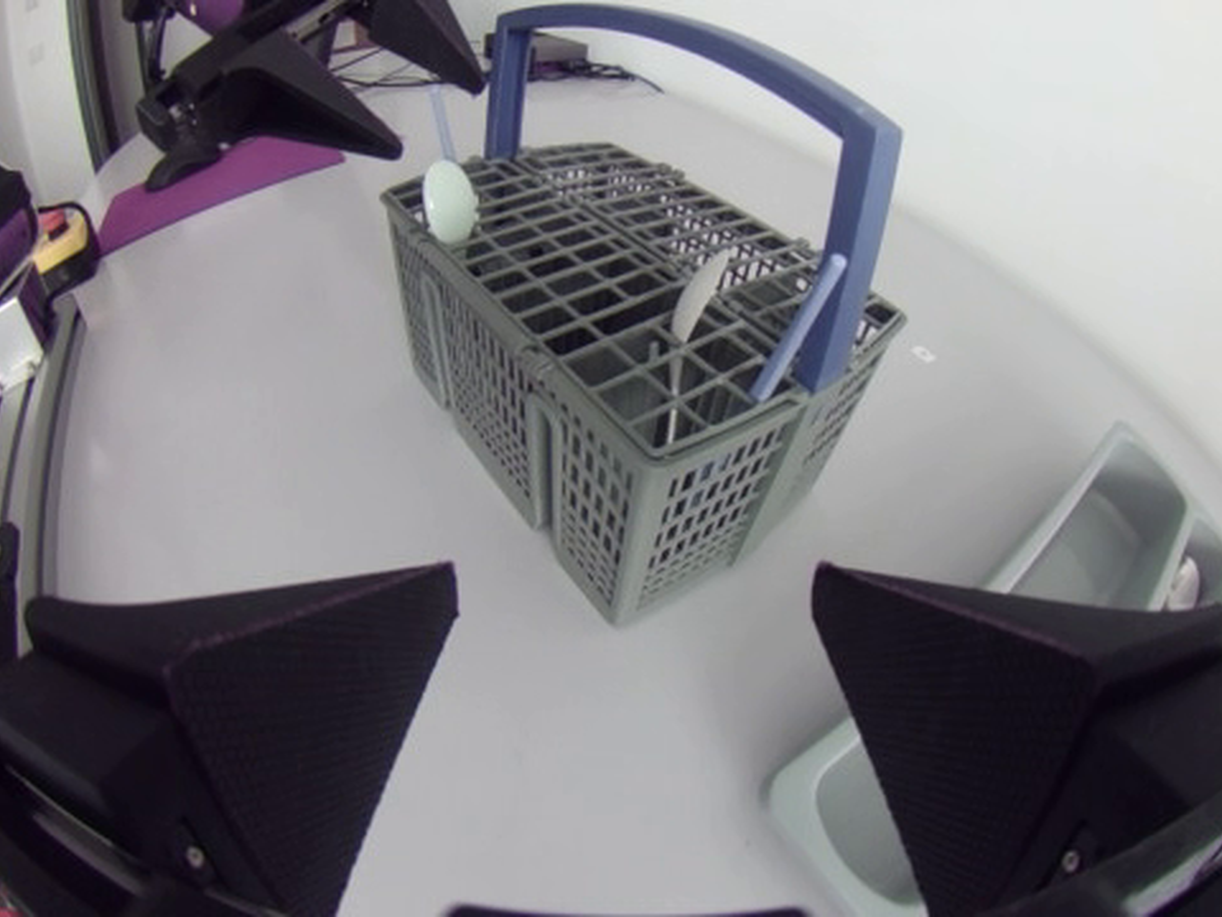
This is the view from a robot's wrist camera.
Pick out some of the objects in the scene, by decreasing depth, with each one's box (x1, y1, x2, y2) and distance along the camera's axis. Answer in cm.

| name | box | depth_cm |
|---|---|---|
| purple mat | [99, 138, 344, 255] | 58.0 |
| white plastic spoon | [423, 87, 479, 245] | 21.5 |
| white plastic spoon | [664, 250, 733, 446] | 18.3 |

